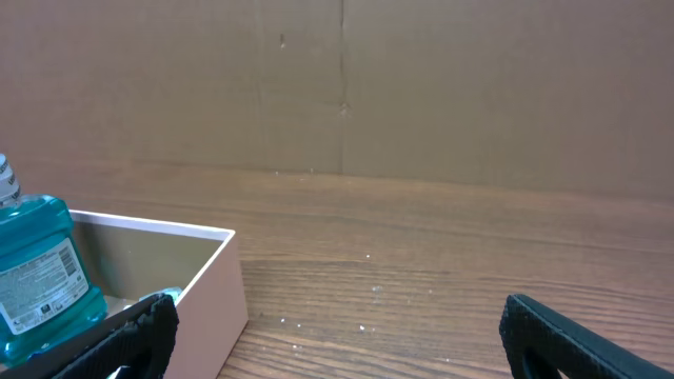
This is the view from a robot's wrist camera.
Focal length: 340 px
How far does the arm still need to advance before the fingertips are even with the bottle at (x=53, y=301)? (Unit: cm) Format: JSON
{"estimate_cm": 13.9}
Would you say the bottle at (x=53, y=301) is left or right of the gripper? Format: JSON
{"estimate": "left"}
